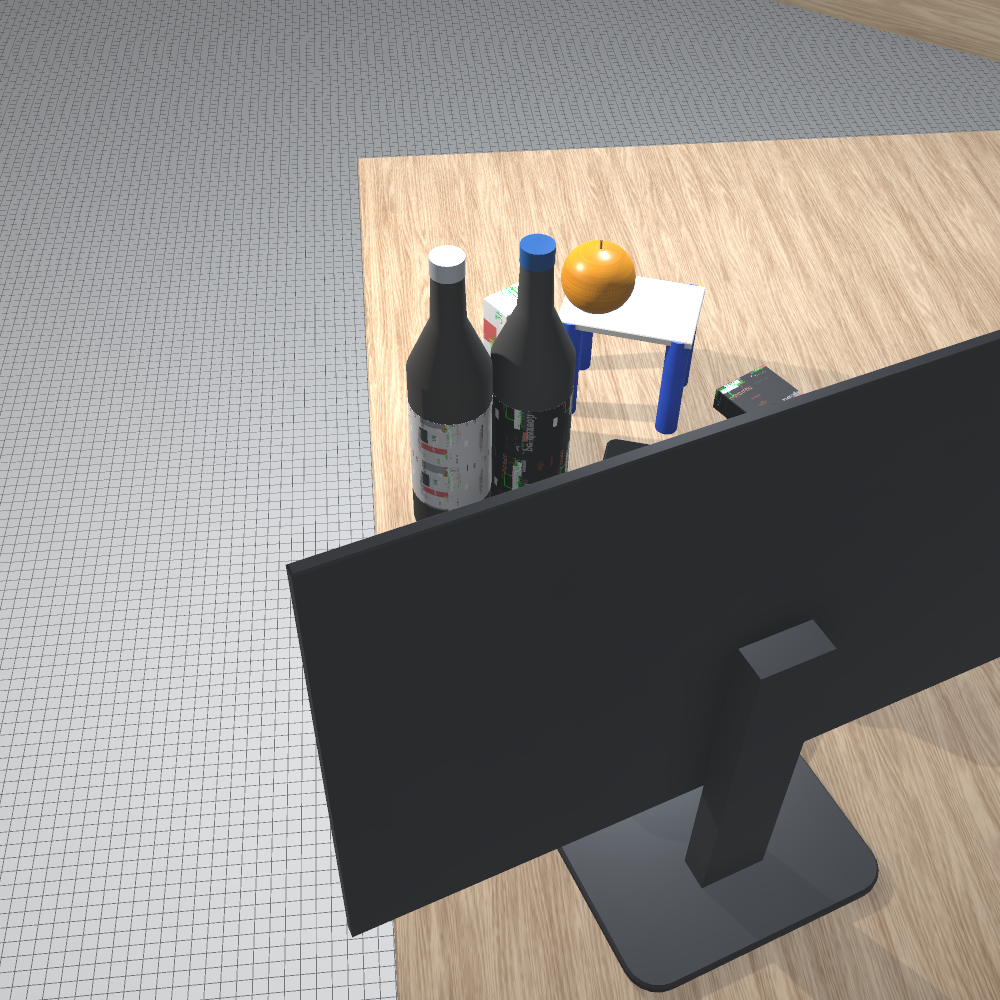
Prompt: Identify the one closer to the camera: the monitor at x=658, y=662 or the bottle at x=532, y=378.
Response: monitor

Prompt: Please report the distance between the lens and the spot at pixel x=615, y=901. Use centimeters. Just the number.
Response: 92.2

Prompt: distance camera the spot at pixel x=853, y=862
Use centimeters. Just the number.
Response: 94.7

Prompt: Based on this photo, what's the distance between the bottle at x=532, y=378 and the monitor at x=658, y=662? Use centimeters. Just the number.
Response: 40.2

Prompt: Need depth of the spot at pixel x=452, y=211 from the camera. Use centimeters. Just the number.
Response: 157.7

